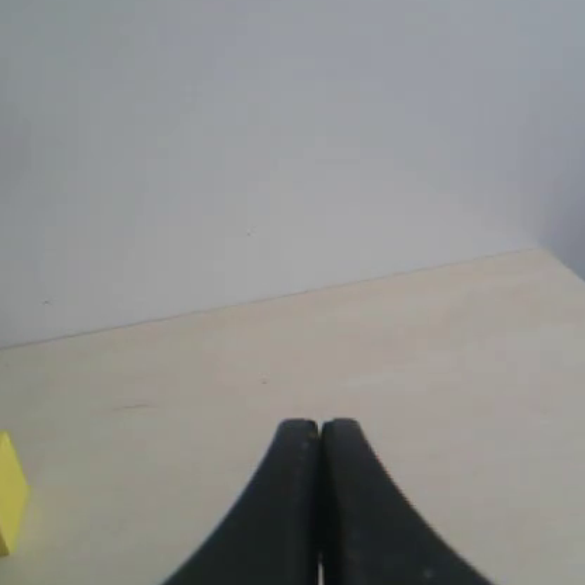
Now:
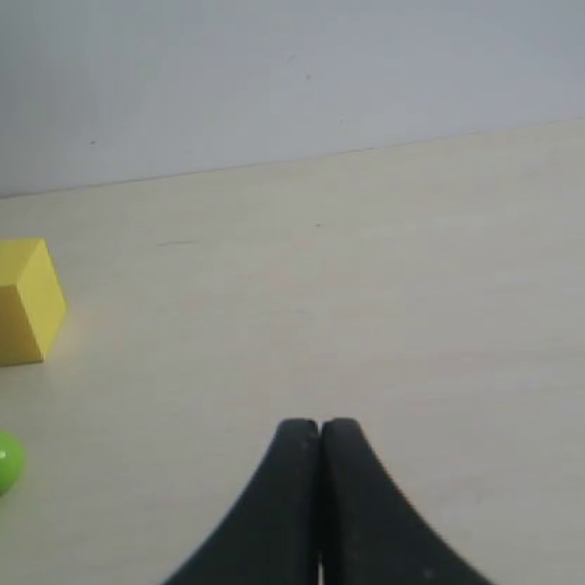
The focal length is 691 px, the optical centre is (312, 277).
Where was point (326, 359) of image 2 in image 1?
hidden
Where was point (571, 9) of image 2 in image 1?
[480, 168]
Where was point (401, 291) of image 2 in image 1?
hidden
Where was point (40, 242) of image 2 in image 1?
[3, 437]
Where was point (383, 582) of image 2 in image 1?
on the gripper
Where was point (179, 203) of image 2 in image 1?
[132, 359]
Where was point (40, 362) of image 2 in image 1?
[6, 554]
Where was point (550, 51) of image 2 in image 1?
[464, 202]
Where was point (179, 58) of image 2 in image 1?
[129, 225]
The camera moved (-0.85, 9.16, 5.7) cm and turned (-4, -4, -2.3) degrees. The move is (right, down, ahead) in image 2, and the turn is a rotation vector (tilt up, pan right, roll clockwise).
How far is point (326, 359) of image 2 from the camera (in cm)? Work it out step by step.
Same point in image 1: hidden, so can't triangulate
Estimated depth: about 41.3 cm
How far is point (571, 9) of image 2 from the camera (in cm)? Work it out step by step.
Same point in image 1: (480, 168)
Lens distortion: small
Corrected for the turn = (480, 168) rotated by (4, 4, 2.3) degrees = (540, 123)
Parallax in y = 123 - 9 = 114 px
Pixels from centre = 123 - 277 = -154 px
Depth = (focal length * move down - pixels from centre * move ahead) / parallax = (691 * 9.16 - (-154) * 5.7) / 114 = (6329.56 - (-877.8)) / 114 = 7207.36 / 114 = 63.2 cm
